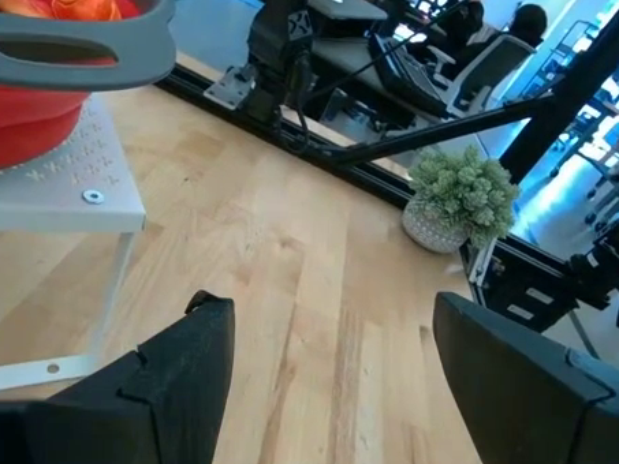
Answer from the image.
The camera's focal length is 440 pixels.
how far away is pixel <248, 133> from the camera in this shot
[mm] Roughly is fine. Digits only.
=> 645
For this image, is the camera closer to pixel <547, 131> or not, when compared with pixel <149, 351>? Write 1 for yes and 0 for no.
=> 0
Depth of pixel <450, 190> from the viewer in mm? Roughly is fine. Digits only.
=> 552
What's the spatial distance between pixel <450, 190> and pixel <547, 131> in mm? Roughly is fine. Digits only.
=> 179
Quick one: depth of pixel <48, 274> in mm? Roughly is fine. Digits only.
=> 312
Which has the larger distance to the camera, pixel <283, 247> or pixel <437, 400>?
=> pixel <283, 247>
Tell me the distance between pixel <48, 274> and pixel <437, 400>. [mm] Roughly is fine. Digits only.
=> 341
